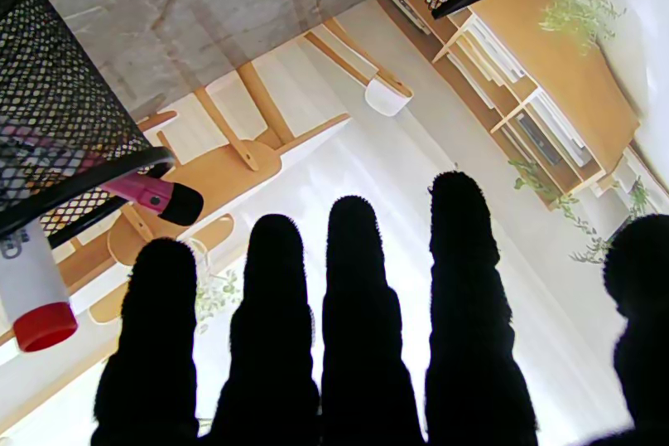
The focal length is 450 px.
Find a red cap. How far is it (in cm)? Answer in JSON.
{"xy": [46, 325], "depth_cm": 11.5}
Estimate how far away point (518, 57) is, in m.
0.591
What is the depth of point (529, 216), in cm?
51.9
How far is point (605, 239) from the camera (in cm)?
54.3
